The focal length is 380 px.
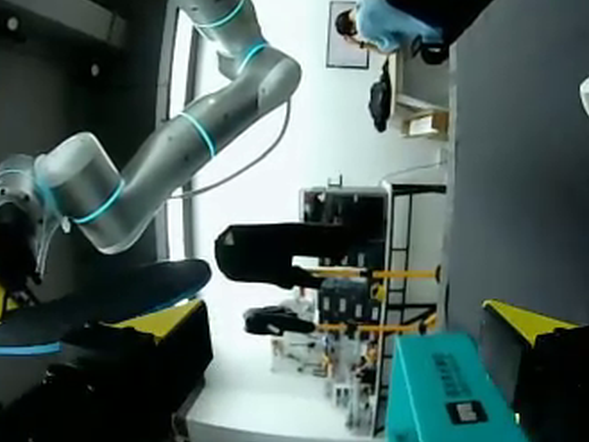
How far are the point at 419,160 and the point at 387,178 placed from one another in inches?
12.59

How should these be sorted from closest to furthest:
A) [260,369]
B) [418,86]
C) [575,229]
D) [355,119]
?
[575,229]
[418,86]
[355,119]
[260,369]

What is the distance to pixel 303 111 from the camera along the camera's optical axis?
3.15m

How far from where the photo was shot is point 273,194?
334.1 cm

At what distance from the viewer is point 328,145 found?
3.17 metres

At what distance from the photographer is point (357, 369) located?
326.8 centimetres

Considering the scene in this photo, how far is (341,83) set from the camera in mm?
3044

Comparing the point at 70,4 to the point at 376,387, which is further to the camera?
the point at 376,387

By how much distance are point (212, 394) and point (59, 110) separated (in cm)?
314.4

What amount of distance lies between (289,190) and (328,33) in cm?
141.3

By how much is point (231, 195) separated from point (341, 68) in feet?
4.88

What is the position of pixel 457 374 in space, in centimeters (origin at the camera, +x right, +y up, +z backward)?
(27.3, -28.1, -58.4)

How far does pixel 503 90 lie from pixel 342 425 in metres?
3.56

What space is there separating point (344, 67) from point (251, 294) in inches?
88.84

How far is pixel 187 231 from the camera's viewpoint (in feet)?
11.74

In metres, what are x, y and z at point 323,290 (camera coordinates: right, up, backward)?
(0.217, -0.556, -2.966)

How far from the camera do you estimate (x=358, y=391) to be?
3.27 meters

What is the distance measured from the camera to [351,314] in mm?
2969

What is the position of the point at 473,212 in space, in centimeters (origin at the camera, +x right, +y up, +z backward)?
(37.3, 1.1, -73.2)

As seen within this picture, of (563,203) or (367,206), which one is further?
(367,206)

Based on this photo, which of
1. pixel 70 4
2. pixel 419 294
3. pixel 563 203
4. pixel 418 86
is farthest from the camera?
pixel 419 294

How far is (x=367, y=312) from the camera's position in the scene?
2950 millimetres

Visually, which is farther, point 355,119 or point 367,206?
point 355,119
